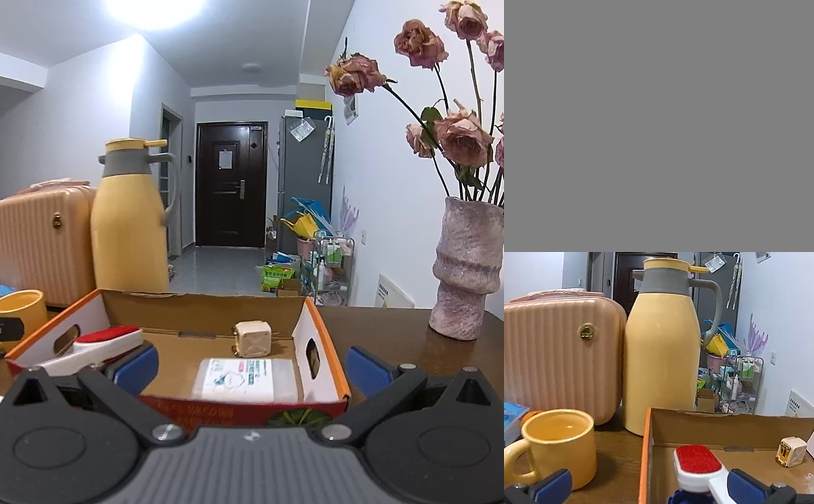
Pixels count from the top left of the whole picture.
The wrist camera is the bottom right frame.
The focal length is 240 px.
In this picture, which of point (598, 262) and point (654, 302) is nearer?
point (654, 302)

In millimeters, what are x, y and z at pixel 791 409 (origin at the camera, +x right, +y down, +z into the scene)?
(836, 174, 1370)

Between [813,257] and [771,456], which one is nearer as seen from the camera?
[771,456]

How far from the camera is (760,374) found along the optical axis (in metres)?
1.965

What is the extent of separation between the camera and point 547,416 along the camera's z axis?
0.324 m

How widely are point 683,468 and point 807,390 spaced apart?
4.234 ft

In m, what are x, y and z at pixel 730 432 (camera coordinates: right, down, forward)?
(0.122, 0.091, 0.396)

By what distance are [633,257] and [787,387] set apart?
396.6 centimetres

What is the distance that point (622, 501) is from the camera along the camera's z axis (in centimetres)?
27.1

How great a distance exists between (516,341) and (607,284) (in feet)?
13.803

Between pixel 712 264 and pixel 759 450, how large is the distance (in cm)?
283.1

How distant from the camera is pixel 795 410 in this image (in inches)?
51.83

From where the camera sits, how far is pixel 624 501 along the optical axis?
0.890ft

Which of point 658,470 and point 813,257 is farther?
point 813,257

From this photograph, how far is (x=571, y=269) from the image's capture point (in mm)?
2604

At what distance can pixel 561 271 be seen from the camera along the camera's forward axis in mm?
2360

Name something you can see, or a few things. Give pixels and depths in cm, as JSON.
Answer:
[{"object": "cream plug adapter", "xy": [790, 452], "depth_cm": 34.2}, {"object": "cardboard box", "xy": [733, 422], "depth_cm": 39.2}, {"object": "red lint brush", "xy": [698, 464], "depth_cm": 26.3}, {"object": "bench", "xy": [615, 471], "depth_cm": 32.9}]

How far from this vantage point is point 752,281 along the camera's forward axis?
90.97 inches
